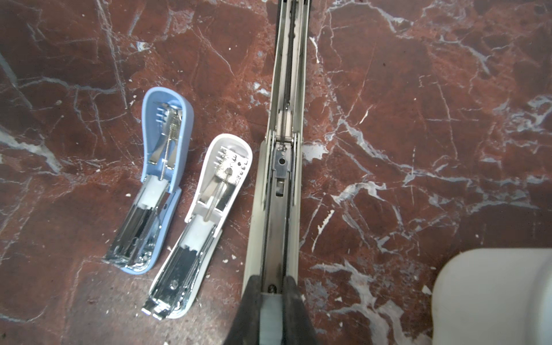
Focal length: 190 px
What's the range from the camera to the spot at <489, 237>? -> 141 mm.
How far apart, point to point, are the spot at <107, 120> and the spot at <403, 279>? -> 249 mm.
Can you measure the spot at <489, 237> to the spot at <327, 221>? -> 119 mm.
